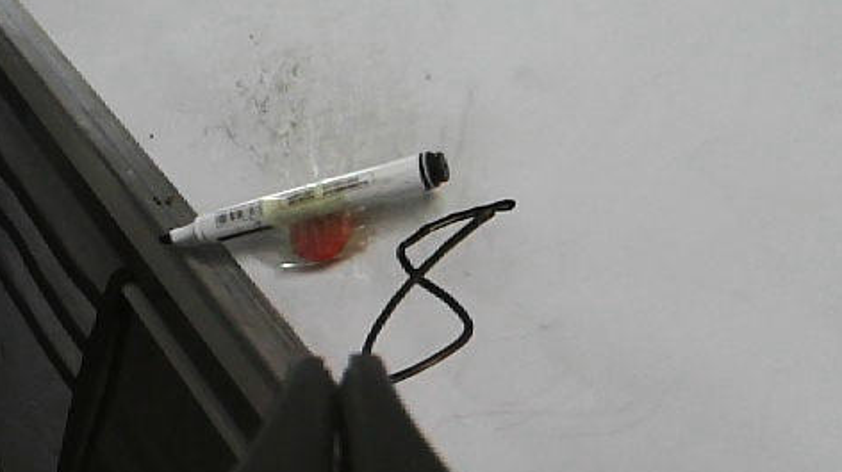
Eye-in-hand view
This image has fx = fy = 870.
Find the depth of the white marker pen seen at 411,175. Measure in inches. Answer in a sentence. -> Its depth is about 14.6 in.
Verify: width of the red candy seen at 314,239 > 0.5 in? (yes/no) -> Yes.
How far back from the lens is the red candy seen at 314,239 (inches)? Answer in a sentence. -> That's 14.8 in.
